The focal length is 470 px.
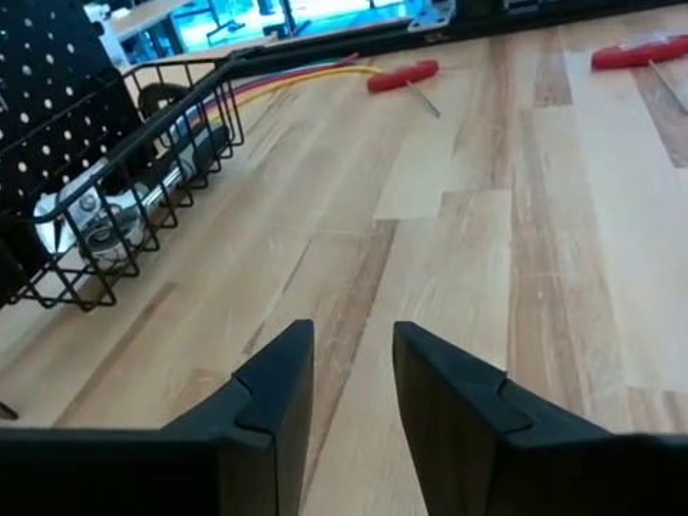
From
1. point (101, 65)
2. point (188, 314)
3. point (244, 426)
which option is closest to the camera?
point (244, 426)

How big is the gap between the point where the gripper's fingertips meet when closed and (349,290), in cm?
15.8

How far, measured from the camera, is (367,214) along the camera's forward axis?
325 millimetres

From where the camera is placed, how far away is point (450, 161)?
1.168ft

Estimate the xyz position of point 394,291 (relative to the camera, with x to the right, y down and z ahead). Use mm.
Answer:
(28, 19, 259)

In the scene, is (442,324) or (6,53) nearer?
(442,324)

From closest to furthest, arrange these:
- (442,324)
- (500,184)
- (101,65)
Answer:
1. (442,324)
2. (500,184)
3. (101,65)

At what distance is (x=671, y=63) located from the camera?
400 millimetres

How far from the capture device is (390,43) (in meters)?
0.598

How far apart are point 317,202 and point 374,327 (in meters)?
0.140

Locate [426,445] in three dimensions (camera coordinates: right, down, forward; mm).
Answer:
(15, 33, 84)

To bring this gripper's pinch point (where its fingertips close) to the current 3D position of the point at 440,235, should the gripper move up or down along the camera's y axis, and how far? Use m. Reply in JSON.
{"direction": "up", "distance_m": 0.034}

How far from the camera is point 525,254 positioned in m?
0.260

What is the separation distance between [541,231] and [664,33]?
32.6 centimetres

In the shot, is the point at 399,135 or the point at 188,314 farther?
the point at 399,135

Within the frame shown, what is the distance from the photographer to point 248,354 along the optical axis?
244 millimetres

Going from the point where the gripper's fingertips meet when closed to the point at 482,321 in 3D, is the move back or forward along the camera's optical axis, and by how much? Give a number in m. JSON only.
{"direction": "forward", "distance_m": 0.120}

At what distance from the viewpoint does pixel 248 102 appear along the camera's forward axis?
582mm

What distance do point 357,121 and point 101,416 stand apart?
341 mm

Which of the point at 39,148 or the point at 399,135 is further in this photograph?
the point at 399,135

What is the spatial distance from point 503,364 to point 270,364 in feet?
0.511

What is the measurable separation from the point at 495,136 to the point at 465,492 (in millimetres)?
343

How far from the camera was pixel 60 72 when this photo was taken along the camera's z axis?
1.133 feet

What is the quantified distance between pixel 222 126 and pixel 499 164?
0.246m

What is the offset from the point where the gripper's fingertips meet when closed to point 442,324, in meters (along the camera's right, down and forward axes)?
(0.046, 0.013, 0.124)

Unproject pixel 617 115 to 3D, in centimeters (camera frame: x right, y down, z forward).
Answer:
(20.1, -10.5, 35.5)

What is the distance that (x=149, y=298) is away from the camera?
0.303 metres
